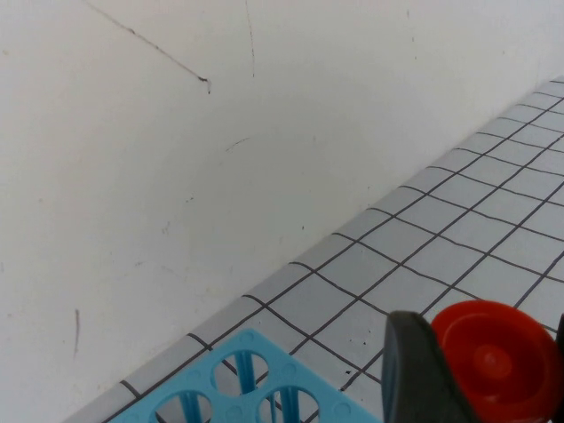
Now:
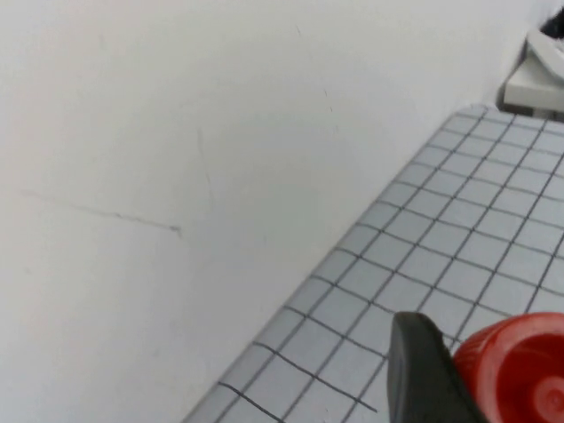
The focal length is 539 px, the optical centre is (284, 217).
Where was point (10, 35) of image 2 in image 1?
out of view
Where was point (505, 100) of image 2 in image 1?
out of view
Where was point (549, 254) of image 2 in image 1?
out of view
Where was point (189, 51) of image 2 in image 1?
out of view
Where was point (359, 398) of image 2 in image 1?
hidden
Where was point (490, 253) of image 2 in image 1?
out of view
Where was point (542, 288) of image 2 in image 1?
out of view
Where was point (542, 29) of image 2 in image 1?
out of view
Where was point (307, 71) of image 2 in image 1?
out of view
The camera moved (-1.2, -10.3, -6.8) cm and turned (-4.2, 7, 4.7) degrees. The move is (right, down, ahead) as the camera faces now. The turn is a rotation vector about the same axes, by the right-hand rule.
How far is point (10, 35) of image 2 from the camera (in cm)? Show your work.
Match in image 1: out of view, so can't triangulate
Depth ≈ 24.3 cm
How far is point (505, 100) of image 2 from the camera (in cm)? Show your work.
Match in image 1: out of view, so can't triangulate
Depth ≈ 92.6 cm
